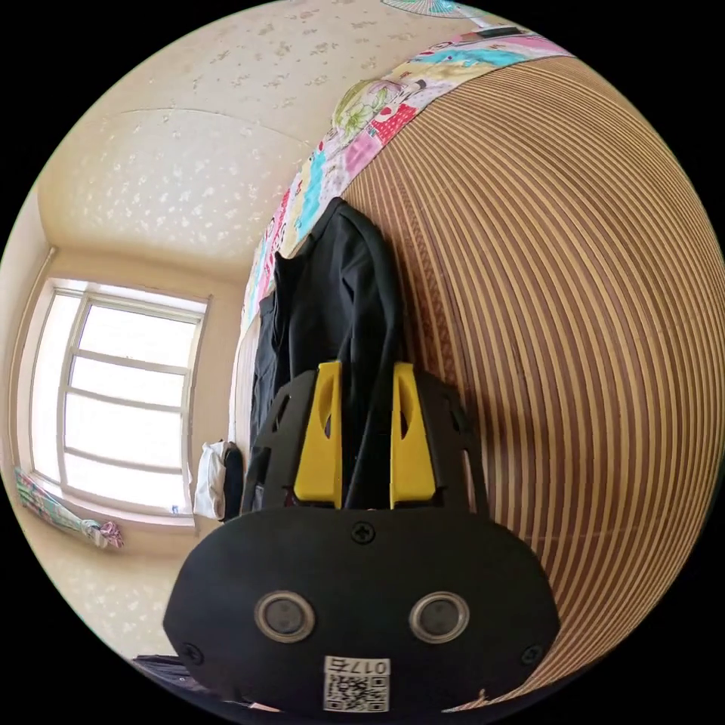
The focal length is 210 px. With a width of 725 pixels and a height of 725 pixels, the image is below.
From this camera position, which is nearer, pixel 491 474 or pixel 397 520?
pixel 397 520

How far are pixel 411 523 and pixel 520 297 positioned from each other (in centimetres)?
12.5

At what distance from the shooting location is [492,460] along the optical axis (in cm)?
10.2

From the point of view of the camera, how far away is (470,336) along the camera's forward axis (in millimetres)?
124

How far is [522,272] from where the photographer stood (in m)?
0.097

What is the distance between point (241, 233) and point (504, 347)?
4.716 ft

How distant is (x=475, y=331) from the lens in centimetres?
12.1

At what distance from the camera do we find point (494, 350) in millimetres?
110

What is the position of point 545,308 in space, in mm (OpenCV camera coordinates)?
(98, -34, 86)

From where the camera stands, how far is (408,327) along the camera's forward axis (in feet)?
0.550

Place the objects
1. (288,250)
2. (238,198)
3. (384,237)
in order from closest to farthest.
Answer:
1. (384,237)
2. (288,250)
3. (238,198)

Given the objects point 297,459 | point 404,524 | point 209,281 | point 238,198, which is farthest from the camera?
point 209,281

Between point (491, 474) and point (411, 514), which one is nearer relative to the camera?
point (411, 514)

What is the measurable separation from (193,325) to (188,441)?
0.853 meters

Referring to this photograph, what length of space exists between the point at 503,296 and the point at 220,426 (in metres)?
1.582

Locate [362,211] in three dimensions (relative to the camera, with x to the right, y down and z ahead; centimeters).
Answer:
(-0.2, -22.7, 25.0)

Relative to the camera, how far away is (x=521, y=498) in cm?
8.3

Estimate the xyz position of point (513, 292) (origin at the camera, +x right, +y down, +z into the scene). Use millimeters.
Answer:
(89, -46, 101)

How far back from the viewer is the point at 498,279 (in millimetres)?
109

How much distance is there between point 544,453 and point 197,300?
5.783ft

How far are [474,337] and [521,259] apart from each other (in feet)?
0.193

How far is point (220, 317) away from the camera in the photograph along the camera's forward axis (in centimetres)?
127.8

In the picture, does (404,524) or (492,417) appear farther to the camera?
(492,417)
